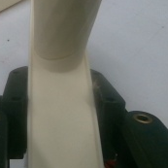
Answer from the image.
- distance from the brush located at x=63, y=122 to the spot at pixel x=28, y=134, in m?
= 0.014
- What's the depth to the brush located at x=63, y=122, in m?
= 0.082
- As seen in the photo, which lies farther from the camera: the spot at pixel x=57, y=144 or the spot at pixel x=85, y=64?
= spot at pixel x=85, y=64
